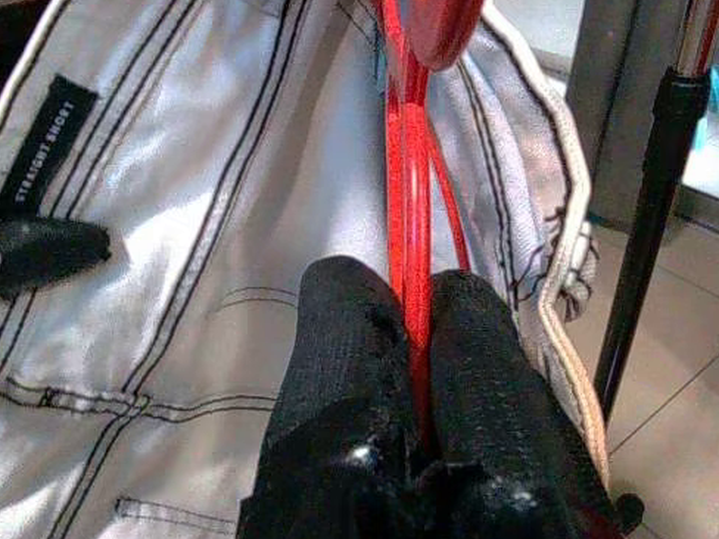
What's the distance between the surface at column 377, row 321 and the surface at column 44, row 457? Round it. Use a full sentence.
The 3D distance between the surface at column 377, row 321 and the surface at column 44, row 457 comes to 21 cm.
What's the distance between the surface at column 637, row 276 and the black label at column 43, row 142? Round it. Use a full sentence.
The 3D distance between the surface at column 637, row 276 and the black label at column 43, row 142 comes to 49 cm.
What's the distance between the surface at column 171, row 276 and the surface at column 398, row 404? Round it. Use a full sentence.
The 3D distance between the surface at column 171, row 276 and the surface at column 398, row 404 comes to 17 cm.
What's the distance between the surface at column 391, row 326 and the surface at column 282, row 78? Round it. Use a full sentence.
The 3D distance between the surface at column 391, row 326 and the surface at column 282, row 78 comes to 13 cm.
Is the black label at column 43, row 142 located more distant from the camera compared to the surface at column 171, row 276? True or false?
false
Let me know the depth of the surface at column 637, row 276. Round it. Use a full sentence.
Measured from the camera, the surface at column 637, row 276 is 53 cm away.
